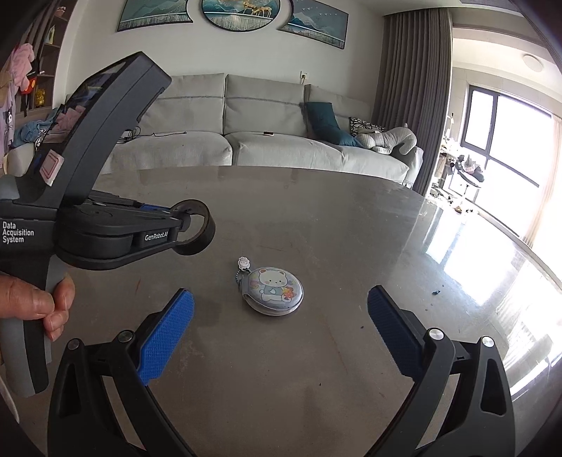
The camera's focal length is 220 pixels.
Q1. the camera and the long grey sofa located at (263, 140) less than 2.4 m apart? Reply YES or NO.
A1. YES

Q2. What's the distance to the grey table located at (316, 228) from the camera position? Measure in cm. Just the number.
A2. 33.4

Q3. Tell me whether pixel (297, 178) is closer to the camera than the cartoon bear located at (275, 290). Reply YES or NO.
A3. NO

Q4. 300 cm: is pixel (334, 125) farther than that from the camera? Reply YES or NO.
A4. NO

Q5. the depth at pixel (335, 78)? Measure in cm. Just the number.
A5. 185.4

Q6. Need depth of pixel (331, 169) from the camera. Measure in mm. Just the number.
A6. 1357

